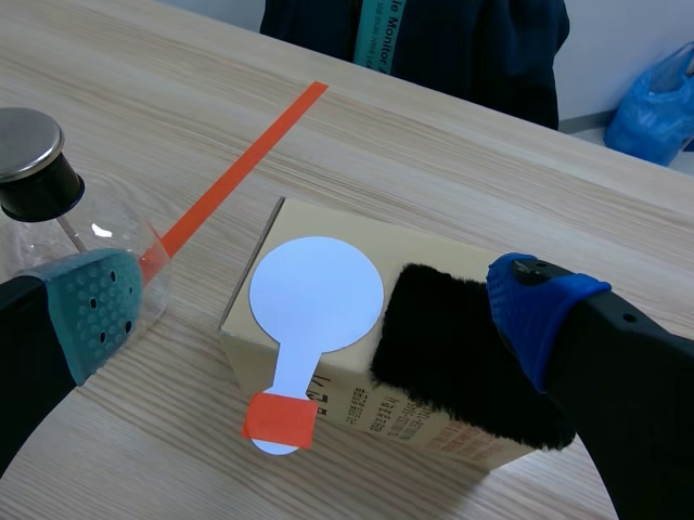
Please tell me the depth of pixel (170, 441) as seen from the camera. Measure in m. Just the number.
0.273

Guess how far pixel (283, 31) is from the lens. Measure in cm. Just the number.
60.8

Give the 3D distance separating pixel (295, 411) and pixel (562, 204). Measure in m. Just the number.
0.359

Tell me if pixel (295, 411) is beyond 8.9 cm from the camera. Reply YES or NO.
YES

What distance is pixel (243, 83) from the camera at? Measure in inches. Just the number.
19.7

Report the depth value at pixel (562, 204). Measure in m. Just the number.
0.427

